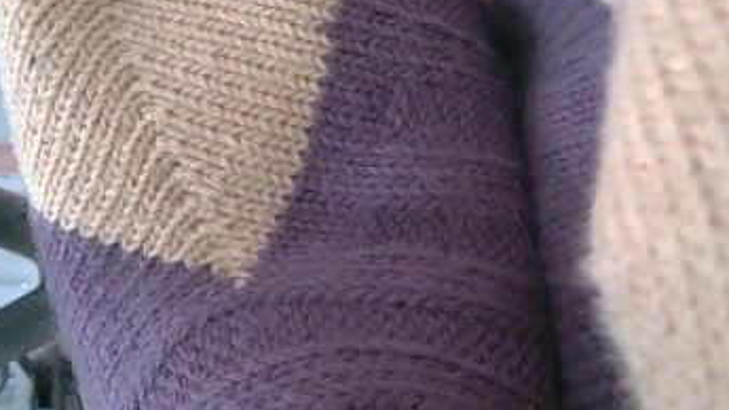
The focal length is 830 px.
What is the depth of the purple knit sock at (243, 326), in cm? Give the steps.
Physical size ≈ 4.6 cm
Edges: (73, 358), (539, 273)
Size in pixels = sqrt((539 - 73)^2 + (358 - 273)^2) = 474 px
Depth = focal length * physical size / size in pixels = 830 * 4.6 / 474 = 8.1 cm
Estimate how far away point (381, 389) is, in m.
0.067
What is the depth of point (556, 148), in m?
0.077
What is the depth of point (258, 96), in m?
0.079
